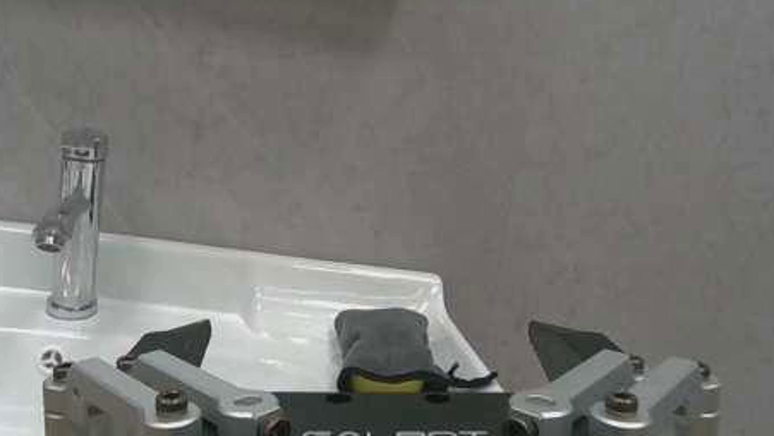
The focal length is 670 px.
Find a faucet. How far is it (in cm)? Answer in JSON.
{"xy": [66, 234], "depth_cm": 57.7}
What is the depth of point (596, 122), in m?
0.817
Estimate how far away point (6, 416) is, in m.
0.634
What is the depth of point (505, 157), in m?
0.809
